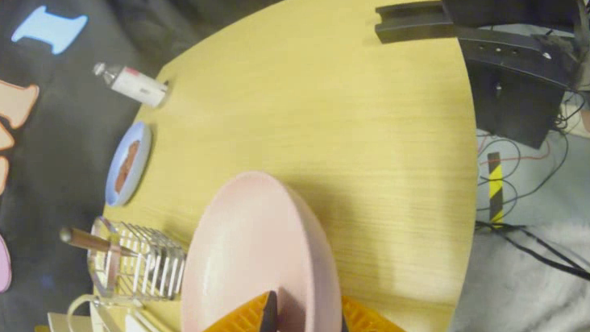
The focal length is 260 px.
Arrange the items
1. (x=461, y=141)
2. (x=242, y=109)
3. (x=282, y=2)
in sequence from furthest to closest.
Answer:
(x=282, y=2) > (x=242, y=109) > (x=461, y=141)

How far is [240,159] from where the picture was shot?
11.25 inches

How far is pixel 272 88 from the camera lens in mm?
295

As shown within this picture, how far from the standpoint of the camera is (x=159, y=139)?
1.558ft

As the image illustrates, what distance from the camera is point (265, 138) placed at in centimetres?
27.1

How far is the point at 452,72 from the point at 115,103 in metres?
0.939

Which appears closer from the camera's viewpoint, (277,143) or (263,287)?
(263,287)

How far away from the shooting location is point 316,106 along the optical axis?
243mm

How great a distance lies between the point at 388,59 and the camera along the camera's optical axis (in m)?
0.211

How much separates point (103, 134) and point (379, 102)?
2.858 feet

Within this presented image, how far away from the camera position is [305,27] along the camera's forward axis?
306 mm

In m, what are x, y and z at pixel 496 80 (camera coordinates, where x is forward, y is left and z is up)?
(0.486, -0.493, 0.271)

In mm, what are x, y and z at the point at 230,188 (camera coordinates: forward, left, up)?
(200, 50, -19)

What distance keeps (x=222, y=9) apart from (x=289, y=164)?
1123 mm

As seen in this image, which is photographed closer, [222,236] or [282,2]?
[222,236]

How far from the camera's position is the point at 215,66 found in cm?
43.2

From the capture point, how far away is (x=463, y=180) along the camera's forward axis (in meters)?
0.144

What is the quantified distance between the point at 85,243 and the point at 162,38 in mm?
1028

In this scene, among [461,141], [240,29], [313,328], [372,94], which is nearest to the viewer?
[313,328]

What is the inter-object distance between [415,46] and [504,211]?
30.07 inches

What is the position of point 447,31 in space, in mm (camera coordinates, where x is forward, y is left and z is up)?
(174, -129, 142)

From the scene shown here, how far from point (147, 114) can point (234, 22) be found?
0.738 metres

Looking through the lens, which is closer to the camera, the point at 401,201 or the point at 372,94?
the point at 401,201
